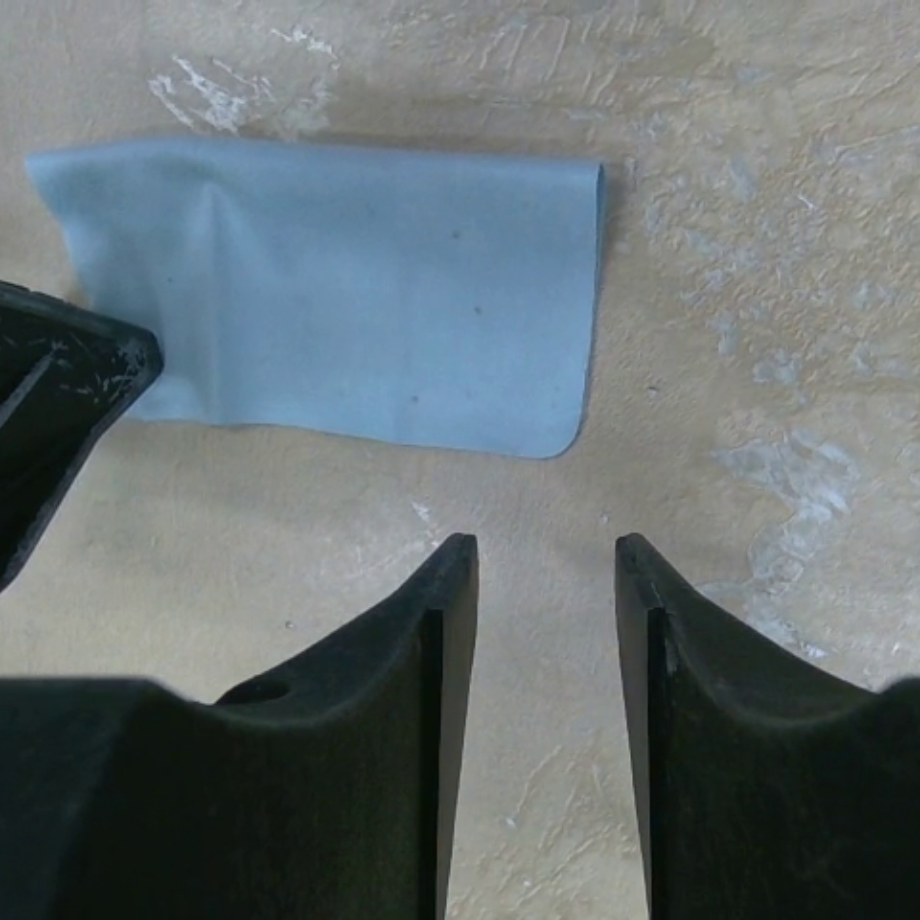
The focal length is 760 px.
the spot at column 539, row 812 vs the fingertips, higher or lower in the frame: lower
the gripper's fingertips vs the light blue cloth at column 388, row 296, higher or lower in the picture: lower
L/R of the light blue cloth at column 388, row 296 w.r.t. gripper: left
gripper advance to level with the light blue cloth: 0.06 metres
